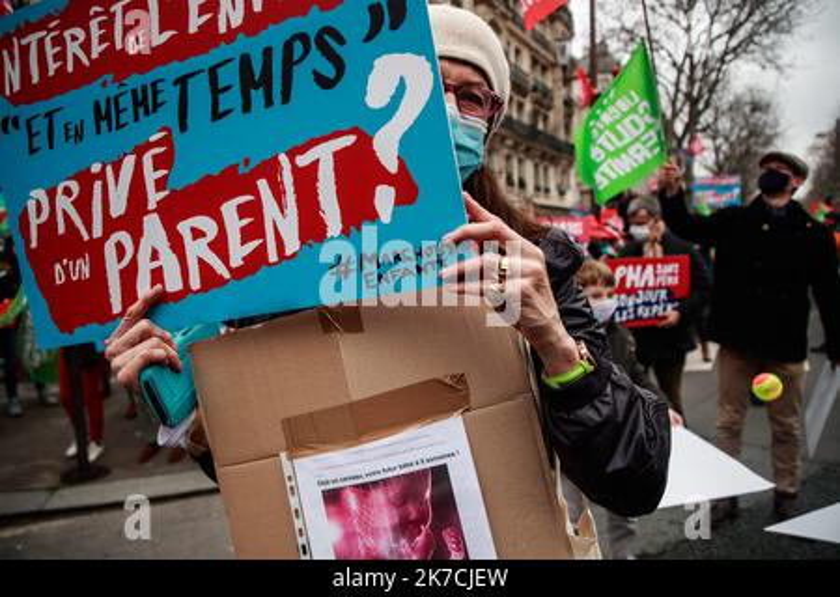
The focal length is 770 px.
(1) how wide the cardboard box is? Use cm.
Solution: 36.1
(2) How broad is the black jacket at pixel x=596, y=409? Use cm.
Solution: 61.7
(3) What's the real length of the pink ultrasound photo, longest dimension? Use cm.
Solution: 17.8
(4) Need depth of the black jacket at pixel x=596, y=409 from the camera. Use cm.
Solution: 104.7
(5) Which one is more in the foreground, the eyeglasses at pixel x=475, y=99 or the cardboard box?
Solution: cardboard box
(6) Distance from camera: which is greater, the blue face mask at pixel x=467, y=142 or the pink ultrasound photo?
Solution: blue face mask
